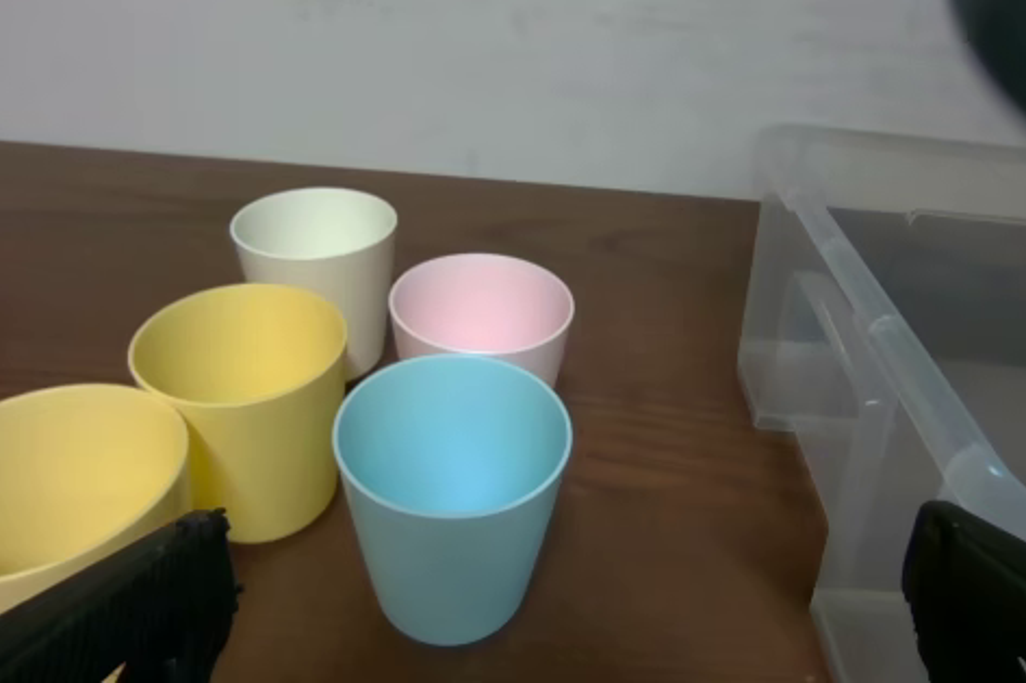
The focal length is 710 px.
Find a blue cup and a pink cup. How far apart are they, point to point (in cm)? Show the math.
Blue cup: at (452, 426), depth ≈ 27.8 cm
Pink cup: at (480, 304), depth ≈ 36.9 cm
Offset in the image plane ≈ 4.7 cm
Depth offset = 36.9 - 27.8 = 9.1 cm
Straight-line distance = √(offset in the image plane² + depth offset²) = √(4.7² + 9.1²) = 10.2 cm
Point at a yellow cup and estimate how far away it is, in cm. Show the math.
Location: (235, 354)
Edge pixels: (210, 290), (318, 513)
Apparent size = √((318 - 210)² + (513 - 290)²) = 248 px
Physical size ≈ 10.6 cm
Distance = focal length · physical size / apparent size = 710 · 10.6 / 248 = 30.3 cm
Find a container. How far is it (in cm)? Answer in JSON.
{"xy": [992, 348], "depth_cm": 41.5}
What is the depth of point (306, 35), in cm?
54.5
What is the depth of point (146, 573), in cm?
7.9
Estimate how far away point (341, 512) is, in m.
0.300
